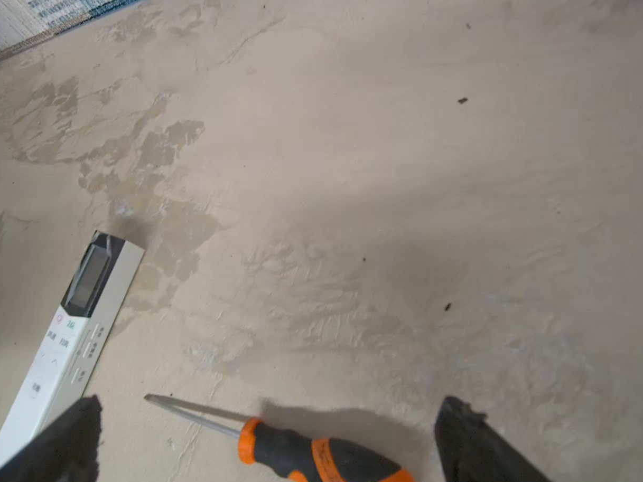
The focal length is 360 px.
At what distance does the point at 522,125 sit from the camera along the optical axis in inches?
8.35

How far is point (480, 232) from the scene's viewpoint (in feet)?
0.65

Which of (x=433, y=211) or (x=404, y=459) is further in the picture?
(x=433, y=211)

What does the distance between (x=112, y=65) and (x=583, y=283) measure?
15.98 inches

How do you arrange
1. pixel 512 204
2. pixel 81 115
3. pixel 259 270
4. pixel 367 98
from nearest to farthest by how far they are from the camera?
pixel 512 204
pixel 259 270
pixel 367 98
pixel 81 115

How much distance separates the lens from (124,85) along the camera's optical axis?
1.027 ft

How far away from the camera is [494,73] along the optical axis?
0.23 meters

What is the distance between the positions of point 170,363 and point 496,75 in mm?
256

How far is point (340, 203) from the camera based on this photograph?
0.22 metres

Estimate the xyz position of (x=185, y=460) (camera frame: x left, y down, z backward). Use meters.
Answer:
(0.076, 0.113, -0.195)

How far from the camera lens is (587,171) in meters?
0.20

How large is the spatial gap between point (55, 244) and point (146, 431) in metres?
0.17

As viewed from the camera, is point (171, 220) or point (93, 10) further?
point (93, 10)

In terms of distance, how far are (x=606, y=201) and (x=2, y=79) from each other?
59.0 centimetres

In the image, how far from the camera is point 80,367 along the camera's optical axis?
0.22 m

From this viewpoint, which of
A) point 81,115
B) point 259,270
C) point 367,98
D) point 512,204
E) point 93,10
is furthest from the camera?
point 93,10

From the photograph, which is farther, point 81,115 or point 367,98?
point 81,115

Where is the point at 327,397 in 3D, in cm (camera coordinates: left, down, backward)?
(-0.2, 7.5, -19.0)

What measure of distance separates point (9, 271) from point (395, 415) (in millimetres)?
321

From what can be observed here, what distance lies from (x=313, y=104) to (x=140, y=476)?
24.4cm

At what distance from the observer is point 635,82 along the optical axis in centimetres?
20.6

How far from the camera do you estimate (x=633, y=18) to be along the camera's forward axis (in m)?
0.22

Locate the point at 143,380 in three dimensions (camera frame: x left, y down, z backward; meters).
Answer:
(0.113, 0.082, -0.215)
